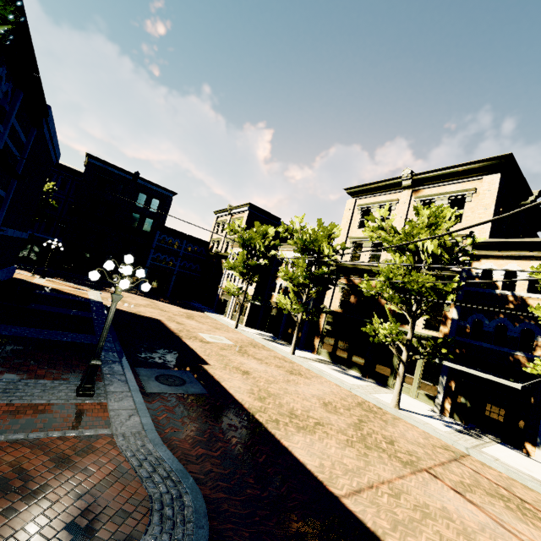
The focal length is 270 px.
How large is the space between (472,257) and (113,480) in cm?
1819

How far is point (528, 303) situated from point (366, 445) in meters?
11.0

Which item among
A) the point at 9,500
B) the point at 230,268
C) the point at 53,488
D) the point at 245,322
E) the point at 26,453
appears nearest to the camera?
the point at 9,500

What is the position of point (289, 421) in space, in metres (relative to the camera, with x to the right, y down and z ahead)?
(0.63, 4.96, 8.89)

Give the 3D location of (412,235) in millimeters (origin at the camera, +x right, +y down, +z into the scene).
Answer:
(6952, -1712, 13203)

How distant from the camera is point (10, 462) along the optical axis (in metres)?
4.31

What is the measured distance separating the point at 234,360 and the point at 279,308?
12.2 metres

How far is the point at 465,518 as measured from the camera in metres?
6.30

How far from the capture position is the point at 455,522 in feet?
19.8

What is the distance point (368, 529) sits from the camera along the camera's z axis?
514cm

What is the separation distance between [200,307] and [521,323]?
104ft

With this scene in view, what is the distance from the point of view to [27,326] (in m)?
10.8

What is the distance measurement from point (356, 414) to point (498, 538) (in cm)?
554

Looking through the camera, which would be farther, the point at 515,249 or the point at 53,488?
the point at 515,249

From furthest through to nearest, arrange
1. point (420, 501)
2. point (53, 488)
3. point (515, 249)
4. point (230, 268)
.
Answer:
point (230, 268), point (515, 249), point (420, 501), point (53, 488)

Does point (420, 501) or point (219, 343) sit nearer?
point (420, 501)

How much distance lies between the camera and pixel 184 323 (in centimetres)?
2175

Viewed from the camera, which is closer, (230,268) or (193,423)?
(193,423)

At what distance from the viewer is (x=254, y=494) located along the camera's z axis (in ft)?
17.2

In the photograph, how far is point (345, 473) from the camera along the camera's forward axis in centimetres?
677

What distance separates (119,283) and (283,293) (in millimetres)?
21724

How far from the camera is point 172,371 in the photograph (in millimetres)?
10461

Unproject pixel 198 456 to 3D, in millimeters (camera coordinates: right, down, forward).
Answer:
(-1579, 4054, 5910)
